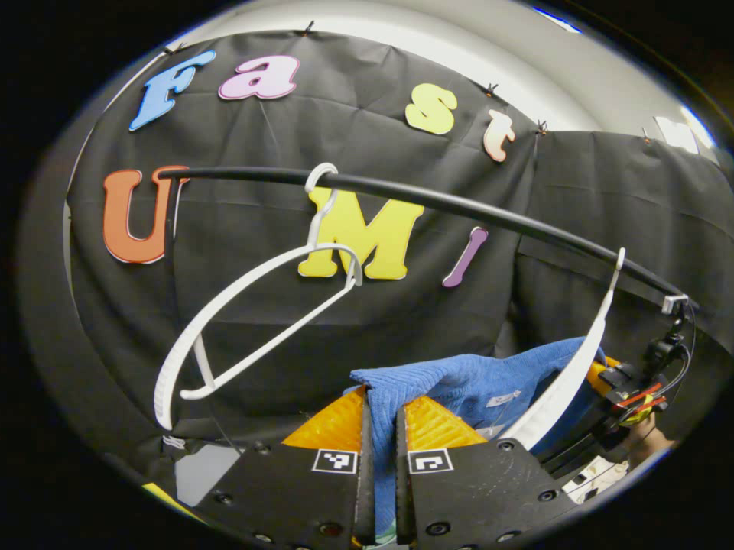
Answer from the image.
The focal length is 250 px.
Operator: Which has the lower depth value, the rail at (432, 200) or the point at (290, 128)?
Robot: The rail at (432, 200)
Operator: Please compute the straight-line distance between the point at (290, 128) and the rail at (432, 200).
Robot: 49.0 centimeters
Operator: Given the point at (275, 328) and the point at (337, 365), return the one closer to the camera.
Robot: The point at (275, 328)
